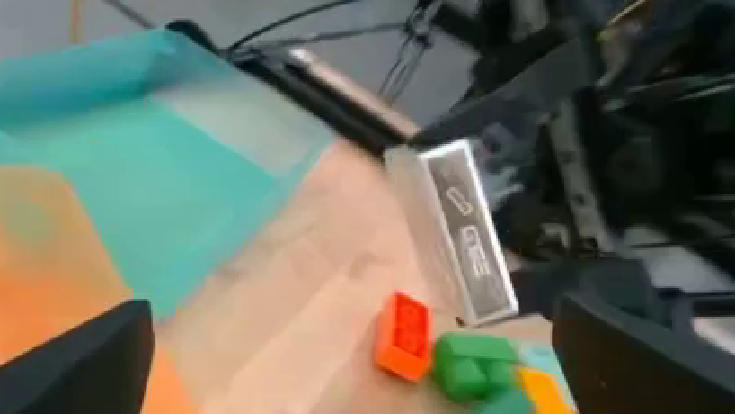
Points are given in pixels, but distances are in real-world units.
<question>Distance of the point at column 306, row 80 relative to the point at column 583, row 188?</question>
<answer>approx. 51.1 cm</answer>
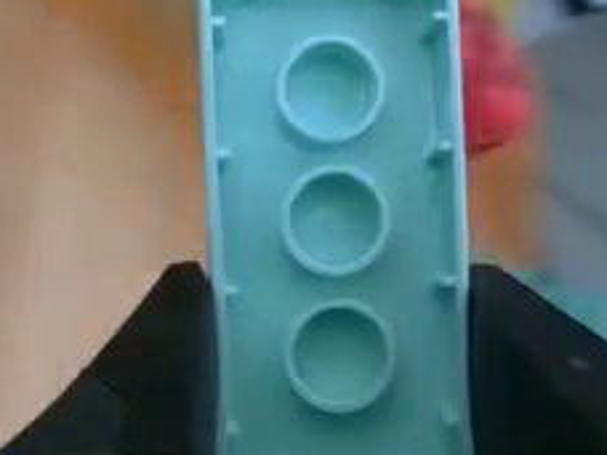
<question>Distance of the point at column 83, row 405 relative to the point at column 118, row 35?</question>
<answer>approx. 27.6 cm</answer>
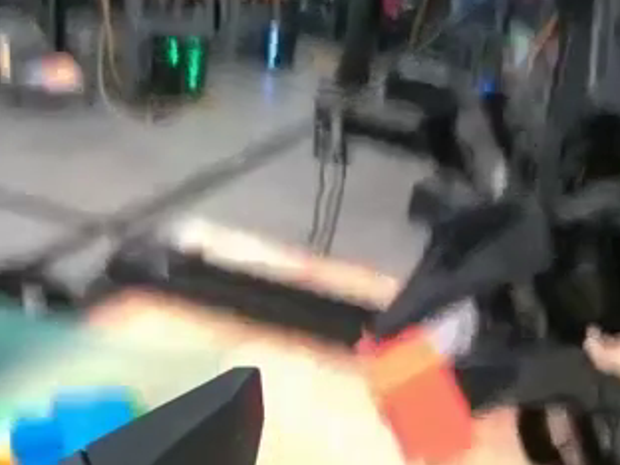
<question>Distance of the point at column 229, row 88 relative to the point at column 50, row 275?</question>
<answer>approx. 500.5 cm</answer>
